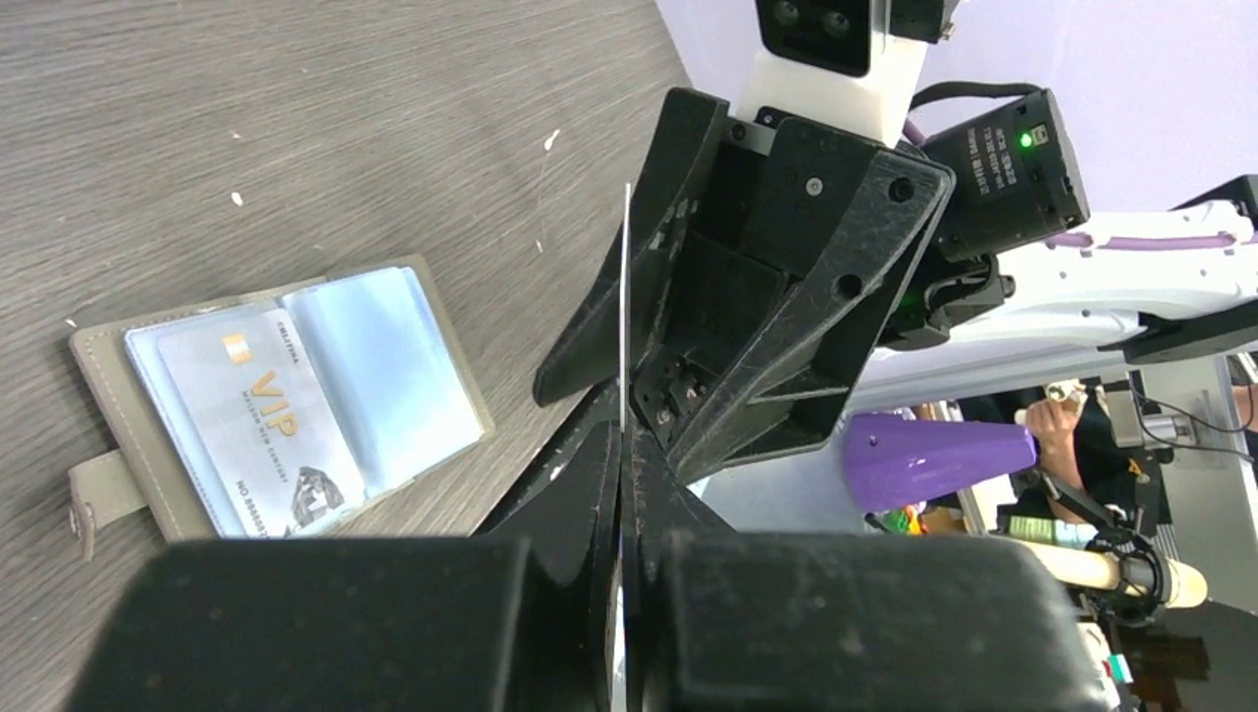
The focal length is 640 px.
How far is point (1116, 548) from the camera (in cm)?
67.2
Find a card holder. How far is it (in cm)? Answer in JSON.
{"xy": [146, 459], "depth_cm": 21.9}
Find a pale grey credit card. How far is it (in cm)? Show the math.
Pixel: (238, 362)
Edge pixels: (206, 449), (324, 393)
Size in pixels = √((324 - 206)² + (449 - 393)²) = 131 px
Actual size ≈ 4.9 cm
Distance from the camera = focal length · actual size / size in pixels = 640 · 4.9 / 131 = 23.9 cm
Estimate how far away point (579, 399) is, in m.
0.42
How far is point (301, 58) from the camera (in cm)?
30.8
